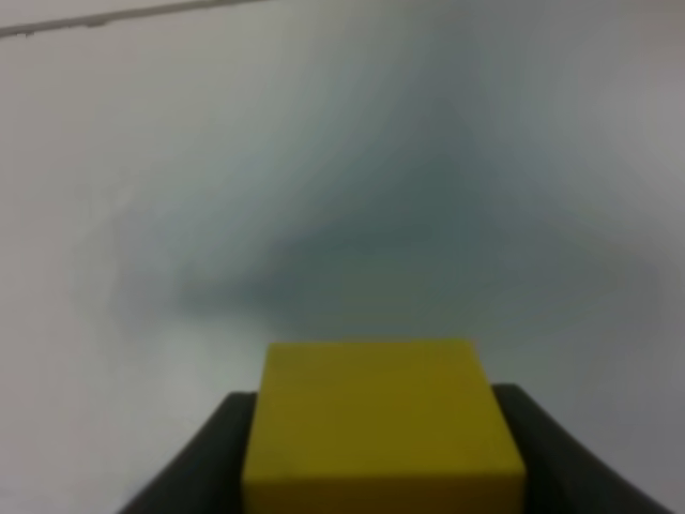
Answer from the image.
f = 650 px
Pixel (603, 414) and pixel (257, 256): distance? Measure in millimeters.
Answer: approximately 111 mm
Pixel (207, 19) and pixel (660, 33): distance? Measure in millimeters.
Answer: approximately 121 mm
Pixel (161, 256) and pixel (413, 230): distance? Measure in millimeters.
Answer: approximately 73 mm
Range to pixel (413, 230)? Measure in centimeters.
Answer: approximately 18.4 cm
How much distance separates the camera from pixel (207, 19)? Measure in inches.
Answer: approximately 7.1 in
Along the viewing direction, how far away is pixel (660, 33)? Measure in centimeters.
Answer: approximately 17.3 cm
